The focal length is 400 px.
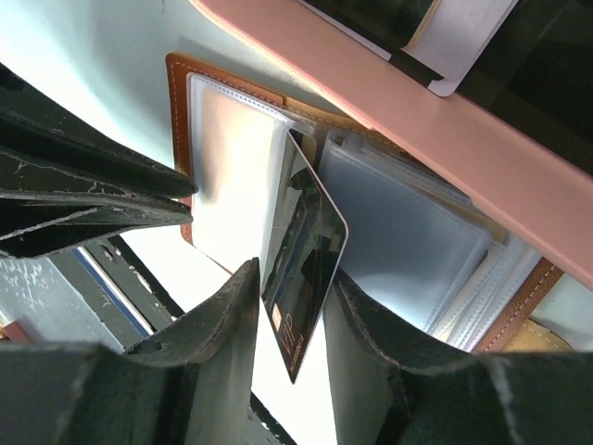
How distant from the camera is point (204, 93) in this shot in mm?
159

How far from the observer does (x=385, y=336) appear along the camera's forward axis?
8.1cm

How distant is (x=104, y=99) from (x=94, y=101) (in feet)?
0.033

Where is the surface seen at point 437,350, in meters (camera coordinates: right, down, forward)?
(0.025, 0.023, 0.071)

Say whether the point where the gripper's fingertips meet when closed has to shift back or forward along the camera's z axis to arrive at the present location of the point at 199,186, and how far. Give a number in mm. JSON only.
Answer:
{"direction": "forward", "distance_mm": 39}

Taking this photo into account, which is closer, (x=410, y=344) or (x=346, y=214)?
(x=410, y=344)

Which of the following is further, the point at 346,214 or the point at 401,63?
the point at 346,214

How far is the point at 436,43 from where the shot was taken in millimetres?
95

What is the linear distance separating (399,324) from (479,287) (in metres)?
0.041

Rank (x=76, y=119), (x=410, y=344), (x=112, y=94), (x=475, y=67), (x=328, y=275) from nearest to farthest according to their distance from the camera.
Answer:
(x=410, y=344) → (x=475, y=67) → (x=328, y=275) → (x=76, y=119) → (x=112, y=94)

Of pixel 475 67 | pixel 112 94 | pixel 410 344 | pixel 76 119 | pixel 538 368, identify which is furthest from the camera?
pixel 112 94

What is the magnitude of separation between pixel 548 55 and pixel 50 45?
9.15 inches

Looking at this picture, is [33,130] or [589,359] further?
[33,130]

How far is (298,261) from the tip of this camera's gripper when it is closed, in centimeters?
0.8

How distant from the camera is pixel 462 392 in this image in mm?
38

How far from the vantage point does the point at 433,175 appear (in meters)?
0.122

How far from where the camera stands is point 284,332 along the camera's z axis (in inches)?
6.12

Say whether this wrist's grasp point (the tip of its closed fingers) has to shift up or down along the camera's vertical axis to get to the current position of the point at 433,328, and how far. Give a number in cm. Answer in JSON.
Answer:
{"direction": "down", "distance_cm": 1.8}

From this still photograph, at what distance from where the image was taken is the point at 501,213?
0.076 m

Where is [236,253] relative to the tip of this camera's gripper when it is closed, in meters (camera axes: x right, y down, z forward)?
(-0.027, -0.002, 0.048)

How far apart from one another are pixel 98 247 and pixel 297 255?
0.709 ft

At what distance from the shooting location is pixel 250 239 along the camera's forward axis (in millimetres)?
184

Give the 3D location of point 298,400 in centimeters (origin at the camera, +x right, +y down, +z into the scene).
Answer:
(0.1, 10.9, 24.5)

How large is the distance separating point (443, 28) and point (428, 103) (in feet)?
0.056

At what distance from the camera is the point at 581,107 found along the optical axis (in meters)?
0.091

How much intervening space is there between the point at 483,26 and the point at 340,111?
0.176 ft

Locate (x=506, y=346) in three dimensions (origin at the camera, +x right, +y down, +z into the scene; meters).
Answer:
(0.071, 0.042, 0.135)
